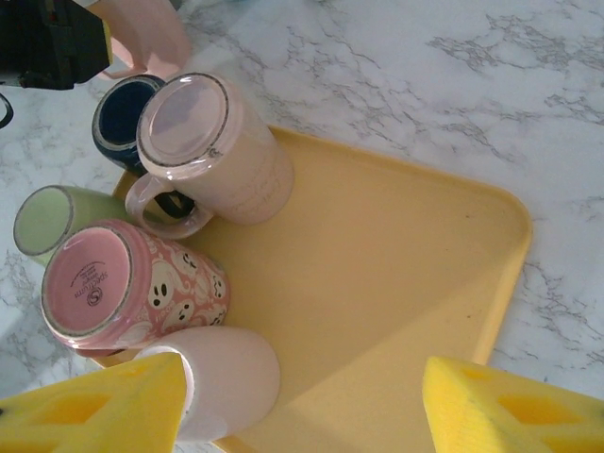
[request] Straight-line check: does the yellow tray at pixel [396, 283] lie within 50cm of the fingertips? Write 1 for yes and 0 for no.
[reply] 1
[request] To reach the yellow tray at pixel [396, 283], which way would the pale pink mug at pixel [231, 377] need to slide across the image, right or left?
[reply] Right
[request] In terms of the image's left and right, which way does the ghost-patterned pink mug at pixel [133, 283] go to reach the pale pink mug at pixel [231, 377]?
[reply] Right
[request] Is the hand placed to the left of the green mug at pixel [52, 222]? Write 1 for yes and 0 for no.
[reply] 0
